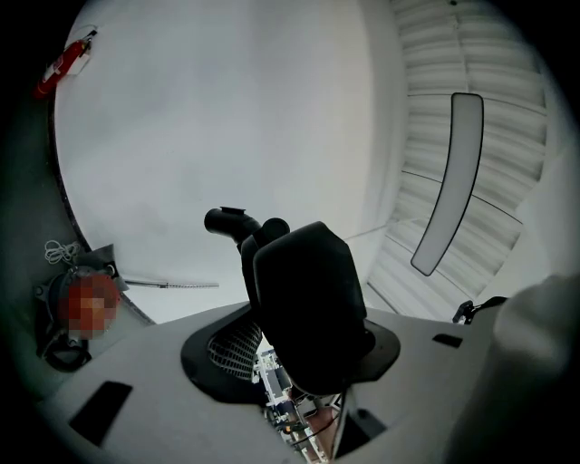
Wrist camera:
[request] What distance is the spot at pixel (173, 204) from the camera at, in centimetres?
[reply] 53.2 cm.
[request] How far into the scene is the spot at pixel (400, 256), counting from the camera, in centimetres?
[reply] 126.0 cm.
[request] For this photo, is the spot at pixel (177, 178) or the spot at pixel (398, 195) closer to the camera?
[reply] The spot at pixel (177, 178).
